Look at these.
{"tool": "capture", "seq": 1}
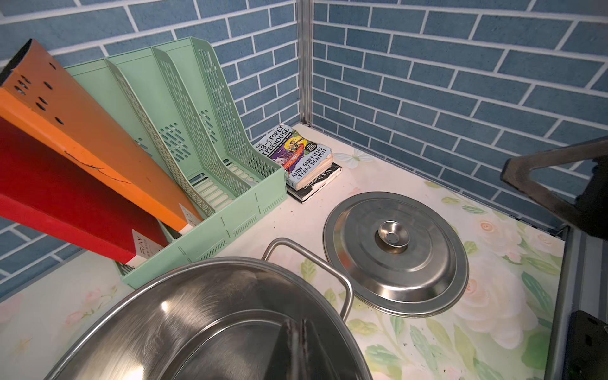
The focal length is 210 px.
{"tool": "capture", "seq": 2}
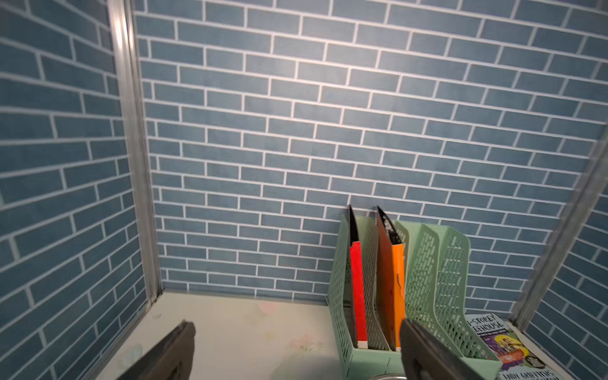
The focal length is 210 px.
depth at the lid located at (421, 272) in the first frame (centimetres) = 37
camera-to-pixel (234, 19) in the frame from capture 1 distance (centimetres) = 48
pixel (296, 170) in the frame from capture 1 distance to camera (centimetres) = 50
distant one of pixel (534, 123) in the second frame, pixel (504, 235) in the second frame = pixel (504, 235) in the second frame
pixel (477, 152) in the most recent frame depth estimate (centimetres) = 57
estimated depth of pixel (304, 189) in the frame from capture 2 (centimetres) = 60
